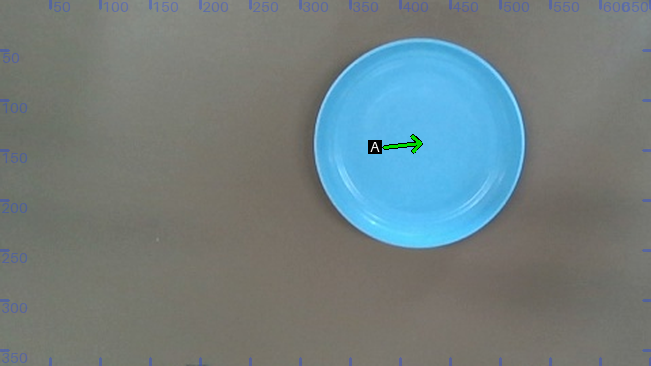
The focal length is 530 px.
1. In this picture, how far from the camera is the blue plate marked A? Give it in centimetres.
51.4 cm
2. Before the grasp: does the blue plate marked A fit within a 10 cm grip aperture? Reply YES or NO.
NO
